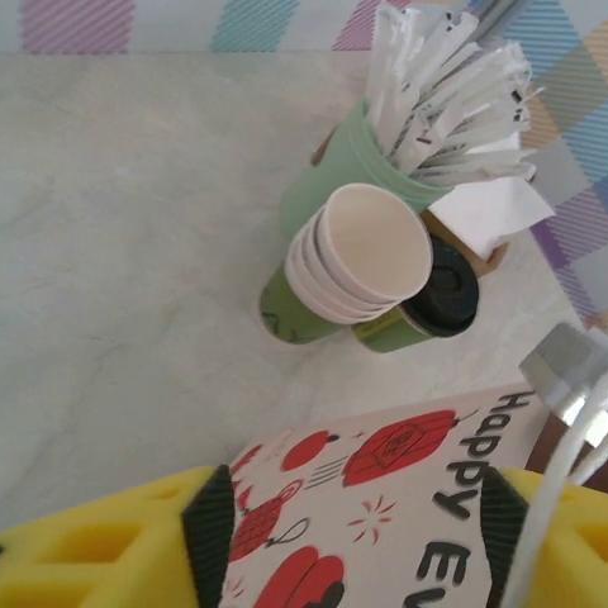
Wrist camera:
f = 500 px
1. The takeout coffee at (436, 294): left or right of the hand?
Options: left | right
right
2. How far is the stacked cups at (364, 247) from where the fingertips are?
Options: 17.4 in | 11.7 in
11.7 in
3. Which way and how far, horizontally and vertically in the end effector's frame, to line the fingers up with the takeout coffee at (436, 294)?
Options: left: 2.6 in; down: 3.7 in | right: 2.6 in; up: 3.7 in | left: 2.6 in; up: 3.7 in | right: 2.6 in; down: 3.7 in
right: 2.6 in; down: 3.7 in
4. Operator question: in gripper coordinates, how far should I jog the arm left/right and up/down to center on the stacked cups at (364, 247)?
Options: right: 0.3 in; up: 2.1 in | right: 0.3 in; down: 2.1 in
right: 0.3 in; down: 2.1 in
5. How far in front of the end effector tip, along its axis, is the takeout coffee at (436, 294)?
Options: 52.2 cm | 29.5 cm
29.5 cm
